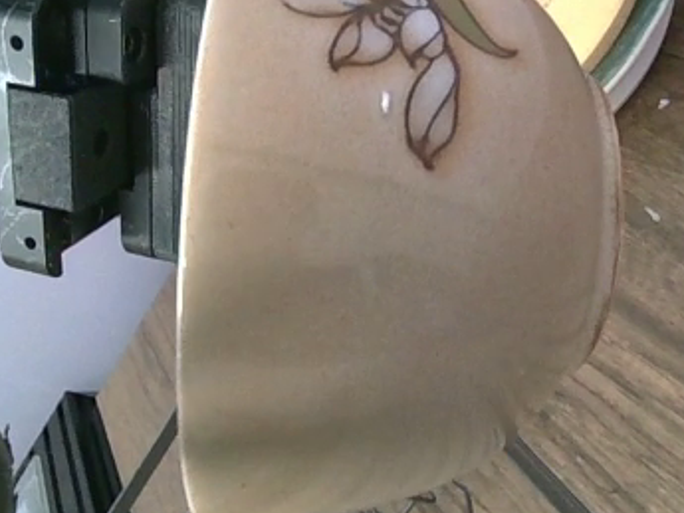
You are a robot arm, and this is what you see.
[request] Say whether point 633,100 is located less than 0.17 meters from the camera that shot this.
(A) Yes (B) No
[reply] B
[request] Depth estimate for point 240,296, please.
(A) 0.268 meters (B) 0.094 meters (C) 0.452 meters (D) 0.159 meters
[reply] B
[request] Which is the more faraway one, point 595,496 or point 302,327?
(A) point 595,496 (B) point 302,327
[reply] A
